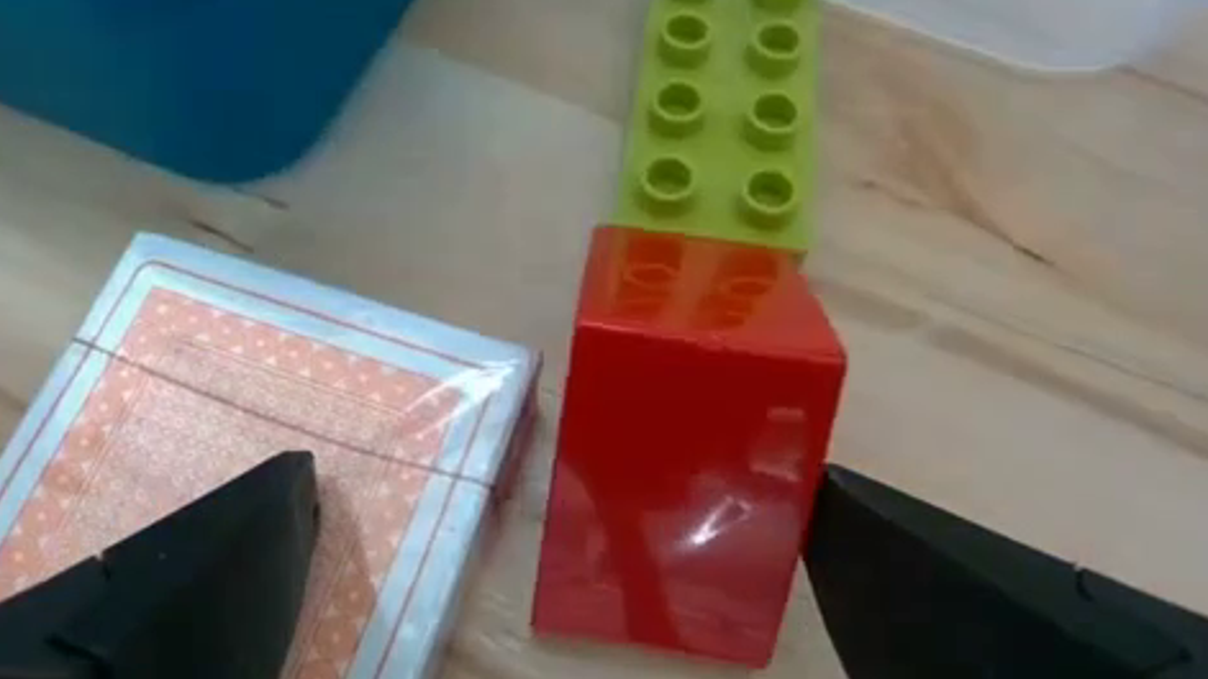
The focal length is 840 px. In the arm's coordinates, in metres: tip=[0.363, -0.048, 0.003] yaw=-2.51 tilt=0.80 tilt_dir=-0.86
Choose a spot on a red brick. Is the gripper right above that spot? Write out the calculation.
Red brick: at (691, 480)
Going straight down, the gripper lands at: (563, 491)
Offset right in the picture ≈ 0.015 m
Offset up in the picture ≈ -0.001 m
Picture right, in the arm's axes = (cos(yaw), sin(yaw)) = (cos(-2.51), sin(-2.51)) = (-0.807, -0.590)
Picture up, in the arm's axes = (-sin(yaw), cos(yaw)) = (0.590, -0.807)
Move = offset right · picture right + offset up · picture up = 0.015 · (-0.807, -0.590) + (-0.001) · (0.590, -0.807) = (-0.013, -0.008) m
Target = tip + move = (0.363, -0.048) + (-0.013, -0.008) = (0.350, -0.056) m
Distance to move = √((-0.013)² + (-0.008)²) = 0.015 m
Lined up (within 0.02 m)? 0.015 < 0.02, so yes
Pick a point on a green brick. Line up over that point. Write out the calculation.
Green brick: at (721, 96)
Going straight down, the gripper lands at: (563, 491)
Offset right in the picture ≈ 0.032 m
Offset up in the picture ≈ 0.076 m
Picture right, in the arm's axes = (cos(yaw), sin(yaw)) = (cos(-2.51), sin(-2.51)) = (-0.807, -0.590)
Picture up, in the arm's axes = (-sin(yaw), cos(yaw)) = (0.590, -0.807)
Move = offset right · picture right + offset up · picture up = 0.032 · (-0.807, -0.590) + 0.076 · (0.590, -0.807) = (0.019, -0.080) m
Target = tip + move = (0.363, -0.048) + (0.019, -0.080) = (0.382, -0.128) m
Distance to move = √(0.019² + (-0.080)²) = 0.082 m
Lined up to begin with (within 0.02 m)? 0.082 ≥ 0.02, so no
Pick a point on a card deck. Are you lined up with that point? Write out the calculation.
Card deck: at (203, 411)
Going straight down, the gripper lands at: (563, 491)
Offset right in the picture ≈ -0.049 m
Offset up in the picture ≈ 0.012 m
Picture right, in the arm's axes = (cos(yaw), sin(yaw)) = (cos(-2.51), sin(-2.51)) = (-0.807, -0.590)
Picture up, in the arm's axes = (-sin(yaw), cos(yaw)) = (0.590, -0.807)
Move = offset right · picture right + offset up · picture up = -0.049 · (-0.807, -0.590) + 0.012 · (0.590, -0.807) = (0.047, 0.019) m
Target = tip + move = (0.363, -0.048) + (0.047, 0.019) = (0.410, -0.029) m
Distance to move = √(0.047² + 0.019²) = 0.051 m
Lined up (within 0.02 m)? 0.051 ≥ 0.02, so no
